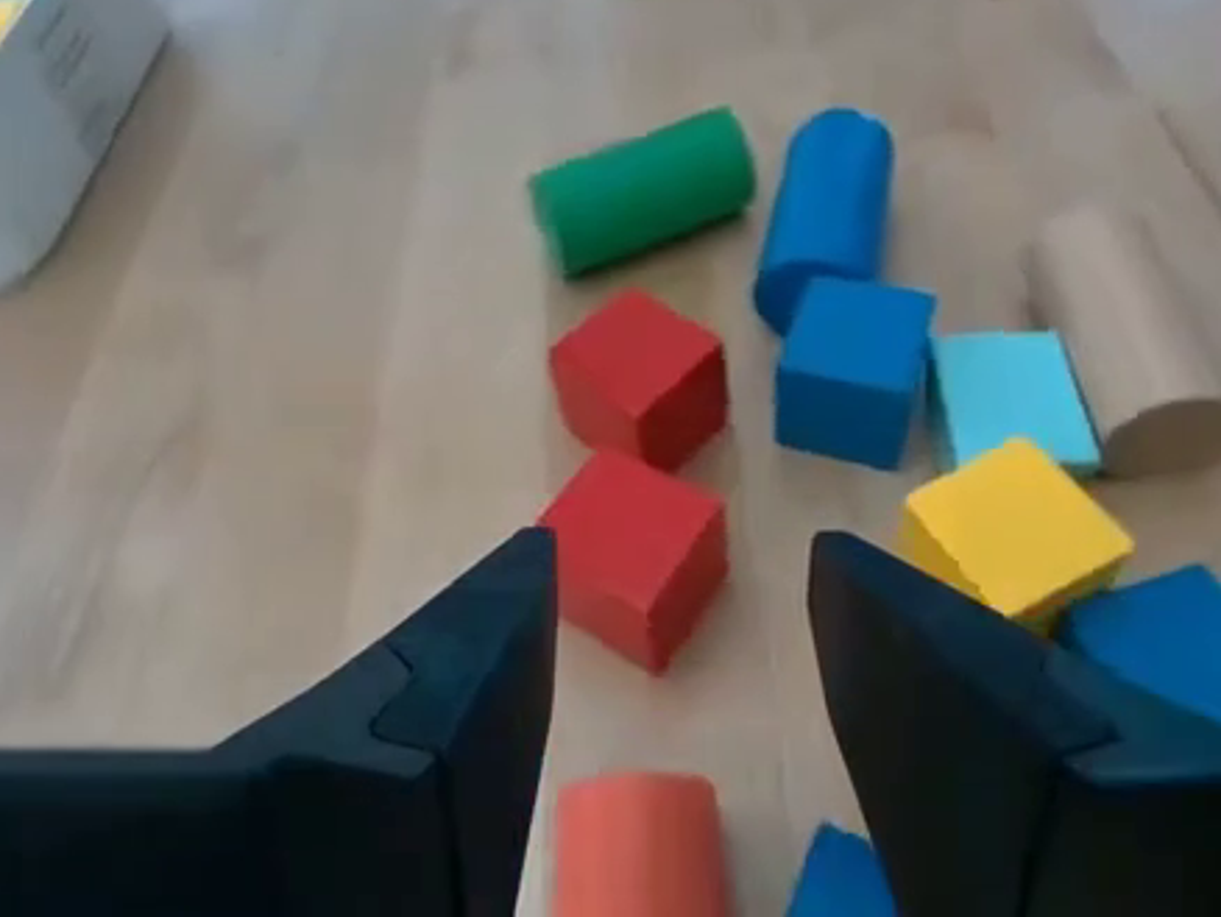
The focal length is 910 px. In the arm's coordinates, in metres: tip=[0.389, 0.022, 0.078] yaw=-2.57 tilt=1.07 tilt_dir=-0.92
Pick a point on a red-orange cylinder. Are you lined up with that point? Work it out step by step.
Red-orange cylinder: pixel (636, 848)
Where the gripper would land if lowered straight down: (729, 809)
Offset right in the picture ≈ -0.015 m
Offset up in the picture ≈ -0.014 m
Picture right, in the arm's axes = (cos(yaw), sin(yaw)) = (cos(-2.57), sin(-2.57)) = (-0.841, -0.541)
Picture up, in the arm's axes = (-sin(yaw), cos(yaw)) = (0.541, -0.841)
Move = offset right × picture right + offset up × picture up = -0.015 × (-0.841, -0.541) + (-0.014) × (0.541, -0.841) = (0.005, 0.020) m
New position = tip + move = (0.389, 0.022) + (0.005, 0.020) = (0.394, 0.042) m
Length of the move = √(0.005² + 0.020²) = 0.021 m
Lined up (within 0.02 m)? 0.021 ≥ 0.02, so no
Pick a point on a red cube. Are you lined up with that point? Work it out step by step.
Red cube: pixel (631, 556)
Where the gripper would land if lowered straight down: (729, 809)
Offset right in the picture ≈ -0.014 m
Offset up in the picture ≈ 0.037 m
Picture right, in the arm's axes = (cos(yaw), sin(yaw)) = (cos(-2.57), sin(-2.57)) = (-0.841, -0.541)
Picture up, in the arm's axes = (-sin(yaw), cos(yaw)) = (0.541, -0.841)
Move = offset right × picture right + offset up × picture up = -0.014 × (-0.841, -0.541) + 0.037 × (0.541, -0.841) = (0.032, -0.024) m
New position = tip + move = (0.389, 0.022) + (0.032, -0.024) = (0.421, -0.002) m
Length of the move = √(0.032² + (-0.024)²) = 0.040 m
Lined up (within 0.02 m)? 0.040 ≥ 0.02, so no
